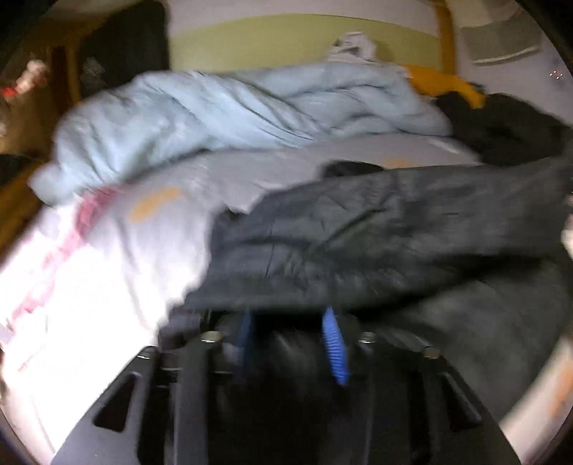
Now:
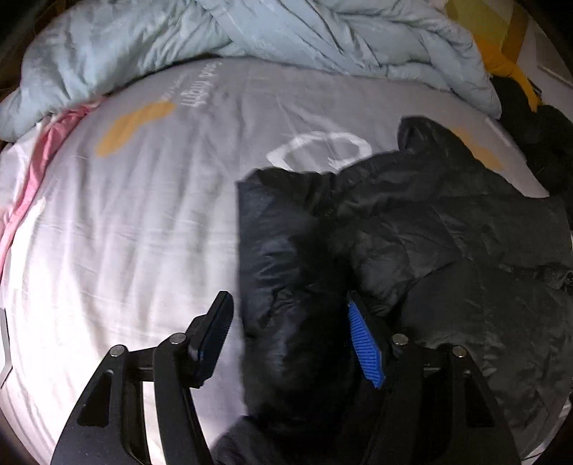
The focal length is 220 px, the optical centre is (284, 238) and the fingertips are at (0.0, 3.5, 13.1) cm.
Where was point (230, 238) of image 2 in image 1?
[210, 257]
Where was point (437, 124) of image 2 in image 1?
[349, 162]
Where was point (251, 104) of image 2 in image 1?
[232, 183]
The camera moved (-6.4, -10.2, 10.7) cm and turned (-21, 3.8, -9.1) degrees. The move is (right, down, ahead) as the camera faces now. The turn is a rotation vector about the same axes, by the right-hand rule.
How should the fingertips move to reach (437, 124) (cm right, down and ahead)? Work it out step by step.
Match in image 1: (349, 162)
Lens distortion: too large to triangulate
Estimated depth ≈ 17.7 cm
Right of the camera ≈ 17.0 cm
Down from the camera ≈ -12.8 cm
From the fingertips = (right, down, depth) − fingertips = (17.0, -12.8, 17.7) − (0.0, 3.5, 13.1) = (17.0, -16.3, 4.6) cm
Would closing now pinch that exact spot? no
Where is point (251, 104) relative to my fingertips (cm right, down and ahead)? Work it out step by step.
Match in image 1: (232, 183)
Lens distortion: too large to triangulate
Estimated depth ≈ 25.7 cm
Right of the camera ≈ -4.5 cm
Down from the camera ≈ -18.2 cm
From the fingertips = (right, down, depth) − fingertips = (-4.5, -18.2, 25.7) − (0.0, 3.5, 13.1) = (-4.5, -21.7, 12.6) cm
Would closing now pinch that exact spot? no
